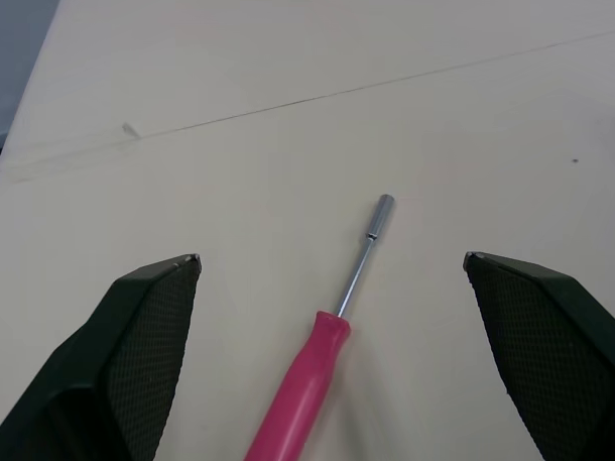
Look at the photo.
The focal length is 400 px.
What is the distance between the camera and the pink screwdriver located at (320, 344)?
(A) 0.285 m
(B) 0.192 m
B
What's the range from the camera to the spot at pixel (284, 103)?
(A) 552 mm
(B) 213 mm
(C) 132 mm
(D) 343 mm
D
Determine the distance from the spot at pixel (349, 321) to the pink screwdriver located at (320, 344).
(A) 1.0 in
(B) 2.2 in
A
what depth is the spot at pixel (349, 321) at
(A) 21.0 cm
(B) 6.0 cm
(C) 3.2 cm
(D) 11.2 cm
A
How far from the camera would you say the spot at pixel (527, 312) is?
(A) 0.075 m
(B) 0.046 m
A
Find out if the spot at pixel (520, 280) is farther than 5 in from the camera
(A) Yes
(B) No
B
